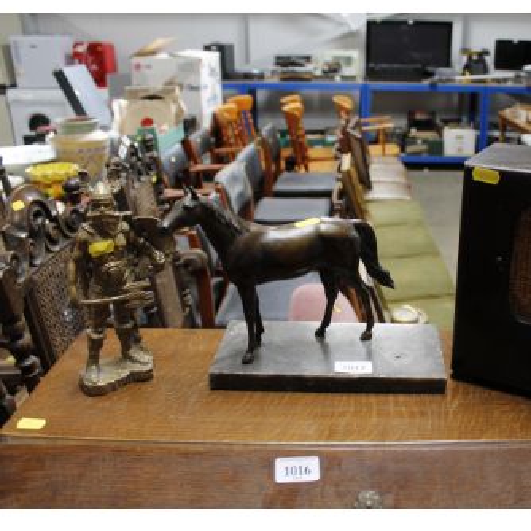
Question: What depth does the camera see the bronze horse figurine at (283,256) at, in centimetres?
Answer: 99.9

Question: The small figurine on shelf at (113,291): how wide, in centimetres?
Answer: 9.1

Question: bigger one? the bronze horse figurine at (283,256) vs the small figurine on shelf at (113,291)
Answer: bronze horse figurine

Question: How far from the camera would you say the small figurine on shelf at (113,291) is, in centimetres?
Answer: 98.4

